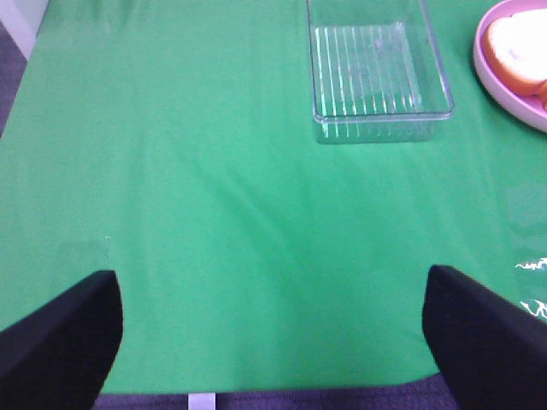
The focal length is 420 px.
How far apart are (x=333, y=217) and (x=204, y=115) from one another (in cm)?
18.2

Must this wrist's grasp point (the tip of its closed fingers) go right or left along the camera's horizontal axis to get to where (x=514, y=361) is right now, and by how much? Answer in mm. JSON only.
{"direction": "right", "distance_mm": 47}

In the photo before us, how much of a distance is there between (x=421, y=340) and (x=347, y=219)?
12.0cm

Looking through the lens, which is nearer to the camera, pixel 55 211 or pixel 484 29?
pixel 55 211

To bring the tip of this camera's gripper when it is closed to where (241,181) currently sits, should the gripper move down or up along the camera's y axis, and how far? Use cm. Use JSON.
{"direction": "up", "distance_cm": 3.6}

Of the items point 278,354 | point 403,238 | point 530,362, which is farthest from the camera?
point 403,238

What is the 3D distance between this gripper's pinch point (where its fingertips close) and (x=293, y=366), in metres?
0.246

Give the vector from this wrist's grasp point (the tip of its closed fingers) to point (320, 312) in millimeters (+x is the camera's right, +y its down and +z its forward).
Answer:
(41, 75, 239)

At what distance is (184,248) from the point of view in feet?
1.280

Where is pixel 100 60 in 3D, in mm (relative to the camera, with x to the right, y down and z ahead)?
(-204, -150, 505)

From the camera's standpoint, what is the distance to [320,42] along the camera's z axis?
0.514 m

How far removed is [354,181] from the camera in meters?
0.421

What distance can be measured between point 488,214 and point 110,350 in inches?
14.97

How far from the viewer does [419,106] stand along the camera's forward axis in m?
0.465

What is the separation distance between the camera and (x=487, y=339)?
9.1cm

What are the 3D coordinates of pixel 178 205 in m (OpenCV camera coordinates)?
(-0.091, 0.019, 0.412)

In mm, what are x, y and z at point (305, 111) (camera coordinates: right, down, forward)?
(37, -83, 465)

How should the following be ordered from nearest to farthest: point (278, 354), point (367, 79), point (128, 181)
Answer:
point (278, 354) → point (128, 181) → point (367, 79)

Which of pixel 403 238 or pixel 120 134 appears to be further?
pixel 120 134

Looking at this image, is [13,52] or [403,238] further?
[13,52]

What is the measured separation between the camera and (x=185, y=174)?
0.428 metres

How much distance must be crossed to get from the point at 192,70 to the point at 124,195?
17.3 centimetres

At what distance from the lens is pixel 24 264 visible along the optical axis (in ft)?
1.261

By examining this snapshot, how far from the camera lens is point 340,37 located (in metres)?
0.518

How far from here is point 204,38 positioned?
0.521 metres

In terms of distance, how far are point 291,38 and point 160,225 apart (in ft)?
0.919

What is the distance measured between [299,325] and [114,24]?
0.428 m
